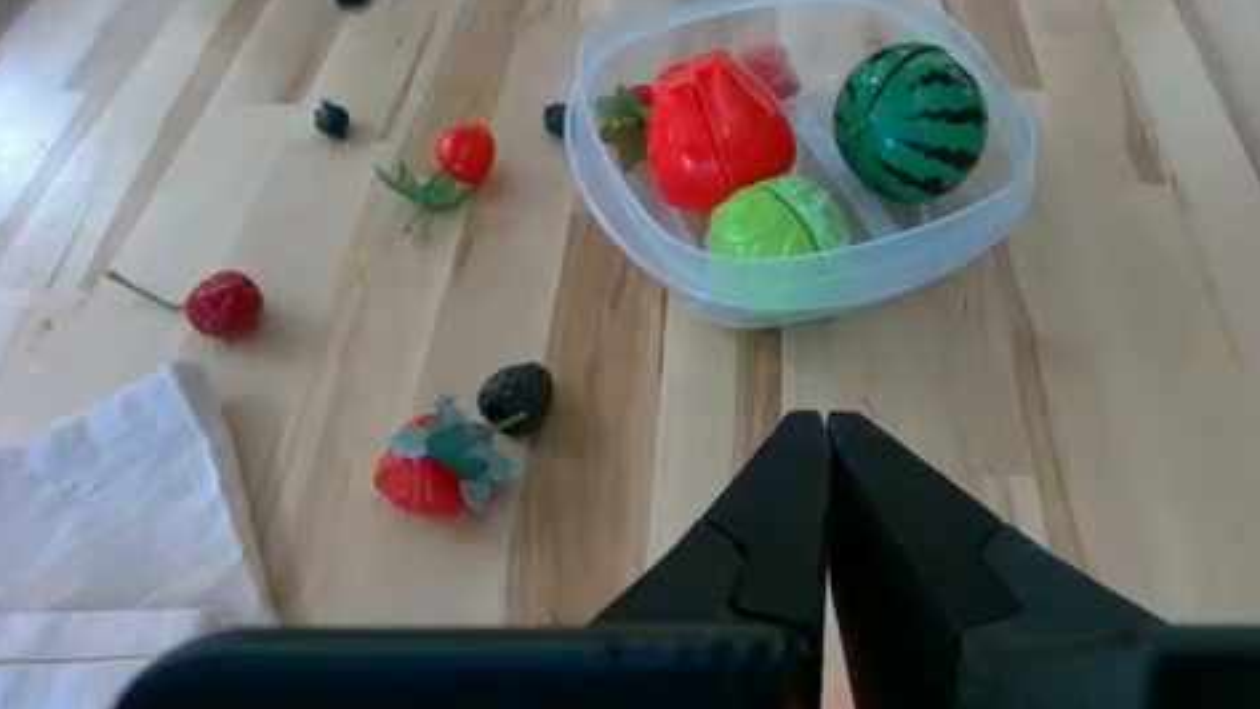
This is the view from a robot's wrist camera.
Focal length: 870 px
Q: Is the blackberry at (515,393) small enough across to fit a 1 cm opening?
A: No
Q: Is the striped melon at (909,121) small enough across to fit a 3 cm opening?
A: No
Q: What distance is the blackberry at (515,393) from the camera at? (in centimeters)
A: Depth: 29.4 cm.
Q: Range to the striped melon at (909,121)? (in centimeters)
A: Roughly 32.0 cm.
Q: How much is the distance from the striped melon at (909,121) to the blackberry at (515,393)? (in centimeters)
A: Looks like 17.2 cm.
